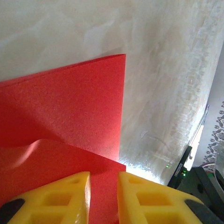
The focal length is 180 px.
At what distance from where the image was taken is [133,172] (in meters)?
0.170

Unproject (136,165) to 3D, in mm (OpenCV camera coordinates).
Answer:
(22, 49, 170)

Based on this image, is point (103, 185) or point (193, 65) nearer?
point (103, 185)

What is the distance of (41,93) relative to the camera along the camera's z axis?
6.0 cm

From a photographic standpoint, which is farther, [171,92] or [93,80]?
[171,92]

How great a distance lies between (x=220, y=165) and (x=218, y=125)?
0.615 meters

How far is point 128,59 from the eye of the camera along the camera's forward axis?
0.341 ft

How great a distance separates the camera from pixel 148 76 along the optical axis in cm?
13.5

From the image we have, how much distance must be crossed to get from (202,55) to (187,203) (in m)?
0.279

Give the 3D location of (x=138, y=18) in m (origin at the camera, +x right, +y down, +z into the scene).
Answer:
(0.014, -0.050, 0.100)

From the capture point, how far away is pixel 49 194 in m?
0.068

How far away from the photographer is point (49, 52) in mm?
60

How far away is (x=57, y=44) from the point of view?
0.061 metres

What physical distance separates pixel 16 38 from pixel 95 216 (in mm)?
107

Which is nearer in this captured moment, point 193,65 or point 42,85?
point 42,85

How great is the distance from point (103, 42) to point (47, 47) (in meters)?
0.030

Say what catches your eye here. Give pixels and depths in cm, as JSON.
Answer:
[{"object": "red paper", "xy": [48, 102], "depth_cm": 6.3}, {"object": "marbled table", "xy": [48, 32], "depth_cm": 5.7}]

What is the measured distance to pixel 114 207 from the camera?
0.122 m
